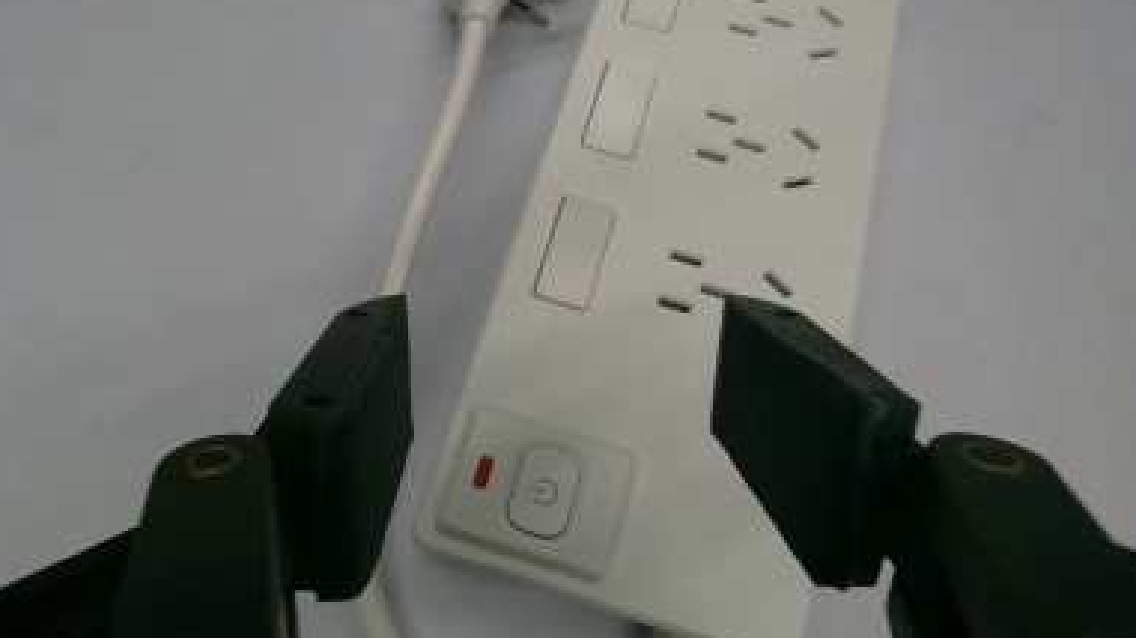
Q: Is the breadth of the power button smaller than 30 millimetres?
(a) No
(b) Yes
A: b
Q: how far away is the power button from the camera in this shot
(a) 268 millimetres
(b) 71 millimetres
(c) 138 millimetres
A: c
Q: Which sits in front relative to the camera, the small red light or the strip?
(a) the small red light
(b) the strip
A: a
